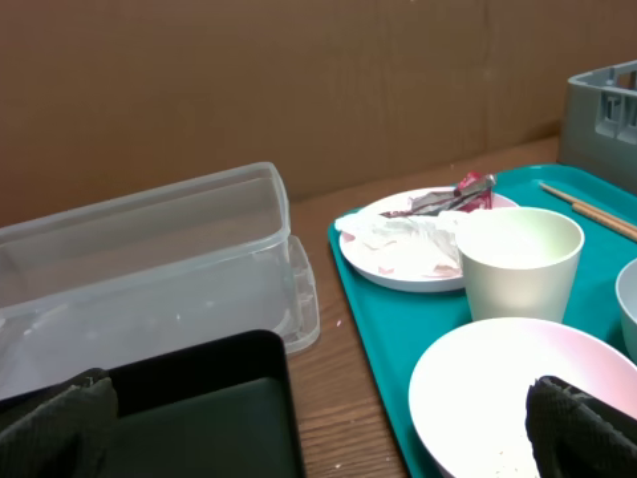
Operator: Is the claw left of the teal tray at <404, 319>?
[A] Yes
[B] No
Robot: [A]
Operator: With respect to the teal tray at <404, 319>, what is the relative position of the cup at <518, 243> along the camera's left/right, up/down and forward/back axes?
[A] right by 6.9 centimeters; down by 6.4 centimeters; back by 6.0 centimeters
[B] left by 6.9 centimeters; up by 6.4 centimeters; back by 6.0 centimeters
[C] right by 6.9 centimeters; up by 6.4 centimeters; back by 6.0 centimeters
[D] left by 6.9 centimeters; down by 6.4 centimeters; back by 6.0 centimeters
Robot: [C]
